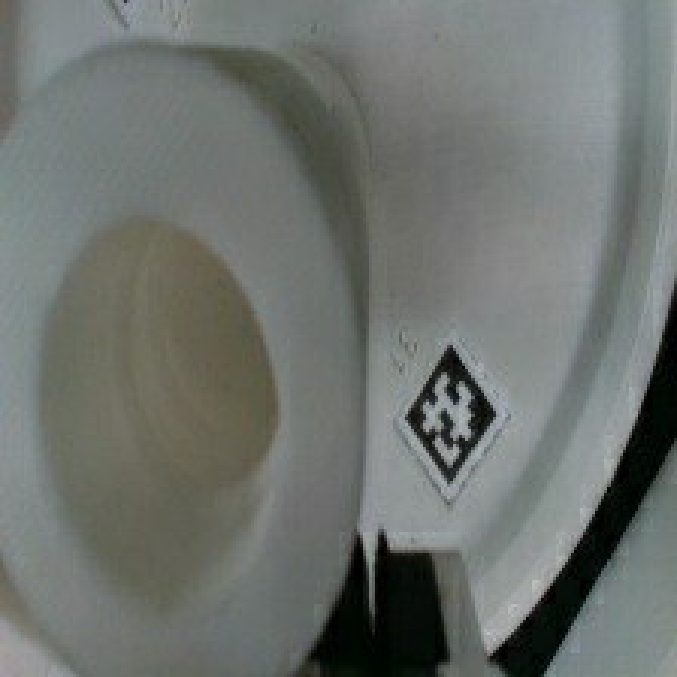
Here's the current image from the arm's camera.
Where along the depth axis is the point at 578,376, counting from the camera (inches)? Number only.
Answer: 5.7
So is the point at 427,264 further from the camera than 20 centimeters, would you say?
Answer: no
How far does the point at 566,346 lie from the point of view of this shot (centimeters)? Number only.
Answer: 14.3
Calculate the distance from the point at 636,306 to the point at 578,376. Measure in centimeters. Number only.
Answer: 1.9
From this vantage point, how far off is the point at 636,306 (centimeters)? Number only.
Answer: 13.9
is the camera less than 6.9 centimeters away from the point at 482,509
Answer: no
